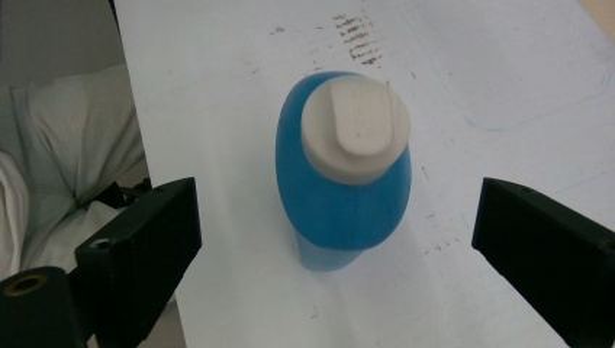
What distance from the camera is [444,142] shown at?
0.991ft

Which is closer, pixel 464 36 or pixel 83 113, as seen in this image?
pixel 464 36

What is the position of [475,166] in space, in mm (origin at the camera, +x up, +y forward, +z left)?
(7, 294, -158)

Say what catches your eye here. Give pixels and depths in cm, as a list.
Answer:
- bottle [341, 189]: 10.2 cm

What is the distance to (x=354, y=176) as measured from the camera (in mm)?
93

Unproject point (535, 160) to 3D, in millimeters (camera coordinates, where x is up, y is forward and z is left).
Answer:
(13, 298, -218)

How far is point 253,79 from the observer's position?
1.055ft

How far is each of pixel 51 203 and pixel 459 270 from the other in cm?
49.1

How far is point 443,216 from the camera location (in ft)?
0.912

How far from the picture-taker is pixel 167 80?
320 mm

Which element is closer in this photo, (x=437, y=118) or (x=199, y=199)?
(x=199, y=199)

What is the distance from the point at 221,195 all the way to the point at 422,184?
7.18 inches

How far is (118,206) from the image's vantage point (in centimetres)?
50.1

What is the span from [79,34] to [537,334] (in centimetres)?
146.5

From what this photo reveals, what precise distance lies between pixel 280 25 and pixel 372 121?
304 millimetres

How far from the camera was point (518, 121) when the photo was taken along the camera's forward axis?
12.26 inches

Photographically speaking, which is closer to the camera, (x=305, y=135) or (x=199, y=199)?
(x=305, y=135)

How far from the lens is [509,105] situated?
31.7cm
